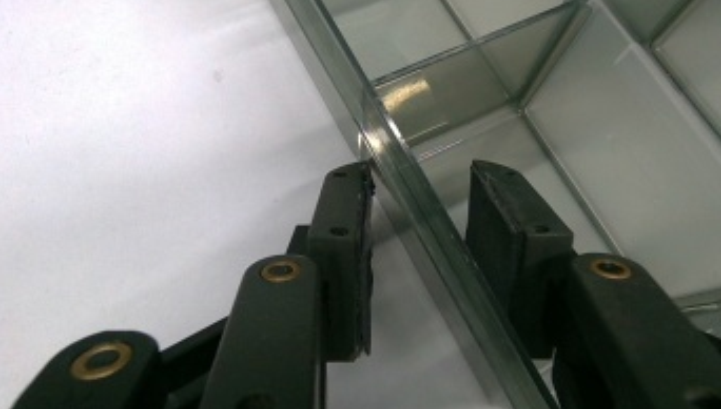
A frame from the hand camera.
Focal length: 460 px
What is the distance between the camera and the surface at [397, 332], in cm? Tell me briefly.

The z-distance from the camera to the surface at [397, 332] is 10.5 centimeters.

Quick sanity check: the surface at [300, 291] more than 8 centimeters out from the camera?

no

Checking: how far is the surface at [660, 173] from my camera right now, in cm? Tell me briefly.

The surface at [660, 173] has a depth from the camera of 8.8 centimeters.

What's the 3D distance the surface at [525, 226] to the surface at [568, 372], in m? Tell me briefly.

Straight-line distance, the surface at [525, 226] to the surface at [568, 372]: 0.021 meters.

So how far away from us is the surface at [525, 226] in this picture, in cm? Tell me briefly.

The z-distance from the camera to the surface at [525, 226] is 6.8 centimeters.

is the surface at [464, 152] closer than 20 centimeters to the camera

yes

